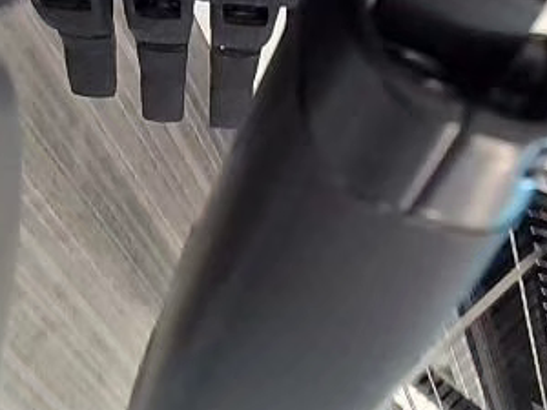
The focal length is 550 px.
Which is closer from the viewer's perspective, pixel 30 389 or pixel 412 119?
pixel 412 119

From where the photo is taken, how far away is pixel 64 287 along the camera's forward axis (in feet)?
2.55

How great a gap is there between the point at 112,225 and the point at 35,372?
0.23 metres

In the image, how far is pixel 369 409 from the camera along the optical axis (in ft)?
0.25

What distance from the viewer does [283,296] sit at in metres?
0.07

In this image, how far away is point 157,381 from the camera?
84 mm

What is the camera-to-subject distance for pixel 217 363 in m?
0.07

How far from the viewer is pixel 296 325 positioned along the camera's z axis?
0.07 meters

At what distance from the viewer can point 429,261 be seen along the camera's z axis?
6.0cm

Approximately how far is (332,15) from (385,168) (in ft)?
0.05

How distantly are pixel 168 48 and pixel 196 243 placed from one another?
0.295ft

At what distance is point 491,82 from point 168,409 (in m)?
0.06

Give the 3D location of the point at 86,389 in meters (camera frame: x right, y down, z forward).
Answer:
(-0.278, 0.268, 0.856)

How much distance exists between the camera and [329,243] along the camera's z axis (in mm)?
60

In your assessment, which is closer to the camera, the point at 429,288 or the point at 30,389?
the point at 429,288

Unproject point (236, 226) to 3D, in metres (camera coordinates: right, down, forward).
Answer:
(-0.005, 0.002, 0.067)

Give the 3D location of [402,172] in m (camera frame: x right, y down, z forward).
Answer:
(0.012, -0.003, 0.054)

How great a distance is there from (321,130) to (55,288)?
78.7 cm

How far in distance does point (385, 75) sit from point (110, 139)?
71.9cm

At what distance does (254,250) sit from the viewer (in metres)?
0.07
